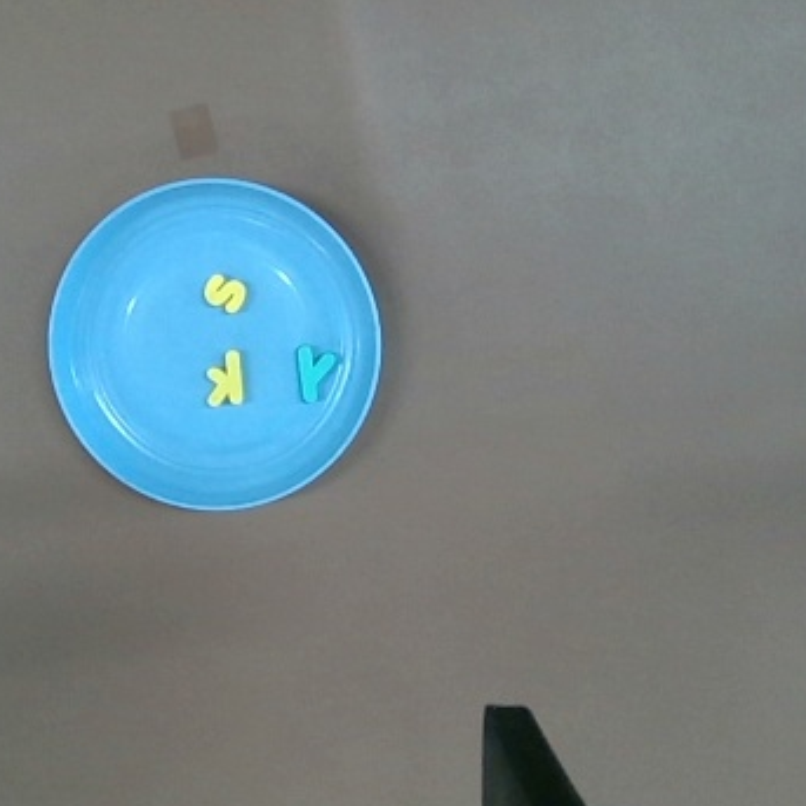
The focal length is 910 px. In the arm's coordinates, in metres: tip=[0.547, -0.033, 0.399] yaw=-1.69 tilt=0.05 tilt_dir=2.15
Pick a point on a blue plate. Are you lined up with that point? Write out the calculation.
Blue plate: pixel (144, 334)
Where the gripper would land: (285, 402)
Error right in the image ≈ -0.086 m
Error up in the image ≈ 0.043 m
Image right, in the arm's axes = (cos(yaw), sin(yaw)) = (cos(-1.69), sin(-1.69)) = (-0.119, -0.993)
Image up, in the arm's axes = (-sin(yaw), cos(yaw)) = (0.993, -0.119)
Move = error right * image right + error up * image up = -0.086 * (-0.119, -0.993) + 0.043 * (0.993, -0.119) = (0.053, 0.080) m
New position = tip + move = (0.547, -0.033) + (0.053, 0.080) = (0.600, 0.047) m
Distance to move = sqrt(0.053^2 + 0.080^2) = 0.096 m
Lined up (within 0.02 m)? 0.096 >= 0.02, so no
